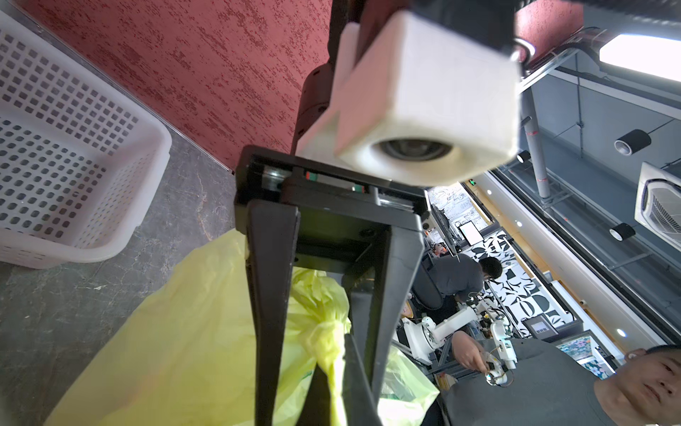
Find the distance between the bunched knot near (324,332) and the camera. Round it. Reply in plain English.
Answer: The depth of the bunched knot near (324,332) is 9 centimeters.
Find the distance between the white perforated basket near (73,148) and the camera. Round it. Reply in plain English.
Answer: The depth of the white perforated basket near (73,148) is 37 centimeters.
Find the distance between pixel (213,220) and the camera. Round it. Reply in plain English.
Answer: The depth of pixel (213,220) is 53 centimeters.
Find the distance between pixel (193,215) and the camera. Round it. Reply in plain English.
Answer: The depth of pixel (193,215) is 49 centimeters.
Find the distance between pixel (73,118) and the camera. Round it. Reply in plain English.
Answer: The depth of pixel (73,118) is 35 centimeters.
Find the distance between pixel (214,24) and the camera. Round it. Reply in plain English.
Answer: The depth of pixel (214,24) is 53 centimeters.
